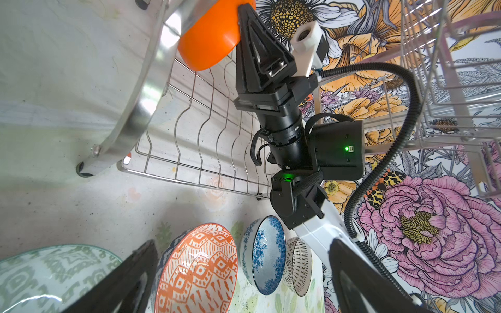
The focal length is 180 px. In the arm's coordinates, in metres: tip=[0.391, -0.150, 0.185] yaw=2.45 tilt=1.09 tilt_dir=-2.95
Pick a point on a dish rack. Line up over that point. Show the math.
Dish rack: pixel (195, 152)
Spot straight below the gripper: (123, 228)
Error right in the image ~ 0.084 m
Error up in the image ~ 0.102 m
Image right, in the arm's axes = (cos(yaw), sin(yaw)) = (cos(2.45), sin(2.45)) = (-0.770, 0.638)
Image up, in the arm's axes = (-sin(yaw), cos(yaw)) = (-0.638, -0.770)
Move = error right * image right + error up * image up = 0.084 * (-0.770, 0.638) + 0.102 * (-0.638, -0.770) = (-0.130, -0.025) m
Target = tip + move = (0.391, -0.150) + (-0.130, -0.025) = (0.261, -0.175) m
Distance to move = sqrt((-0.130)**2 + (-0.025)**2) = 0.132 m
Lined up before moving (within 0.02 m)? 0.132 >= 0.02, so no
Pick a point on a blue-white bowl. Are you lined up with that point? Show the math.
Blue-white bowl: pixel (263, 239)
Spot straight below the gripper: (123, 228)
Error right in the image ~ 0.261 m
Error up in the image ~ -0.041 m
Image right, in the arm's axes = (cos(yaw), sin(yaw)) = (cos(2.45), sin(2.45)) = (-0.770, 0.638)
Image up, in the arm's axes = (-sin(yaw), cos(yaw)) = (-0.638, -0.770)
Move = error right * image right + error up * image up = 0.261 * (-0.770, 0.638) + (-0.041) * (-0.638, -0.770) = (-0.175, 0.198) m
Target = tip + move = (0.391, -0.150) + (-0.175, 0.198) = (0.216, 0.048) m
Distance to move = sqrt((-0.175)**2 + 0.198**2) = 0.264 m
Lined up (within 0.02 m)? 0.264 >= 0.02, so no
